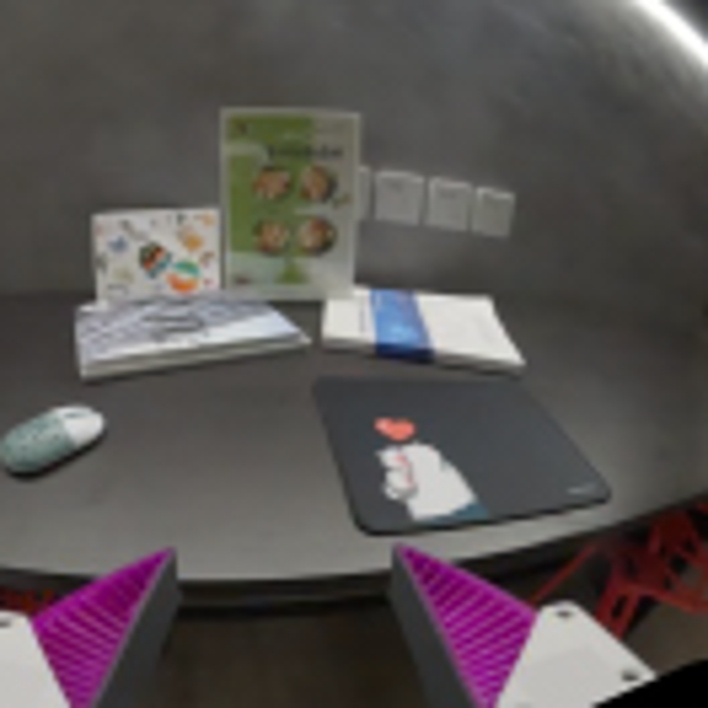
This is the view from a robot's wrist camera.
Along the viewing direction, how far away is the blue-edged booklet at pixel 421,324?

28.1 inches

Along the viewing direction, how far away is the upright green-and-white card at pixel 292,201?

27.6 inches

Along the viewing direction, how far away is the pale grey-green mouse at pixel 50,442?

13.6 inches

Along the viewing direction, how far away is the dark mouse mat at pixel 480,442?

19.3 inches

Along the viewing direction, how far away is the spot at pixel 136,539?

11.9 inches

